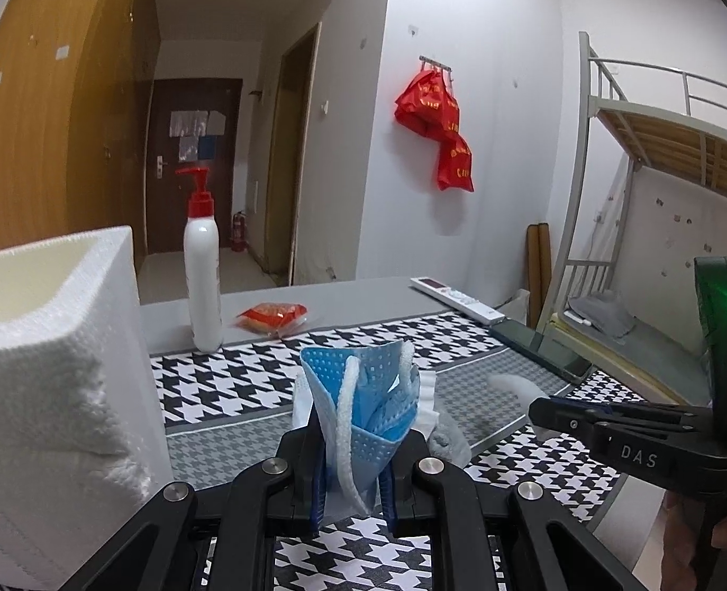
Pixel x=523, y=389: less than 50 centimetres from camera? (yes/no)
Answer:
yes
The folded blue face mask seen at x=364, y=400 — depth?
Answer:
8.3 centimetres
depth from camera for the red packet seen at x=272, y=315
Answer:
38.7 centimetres
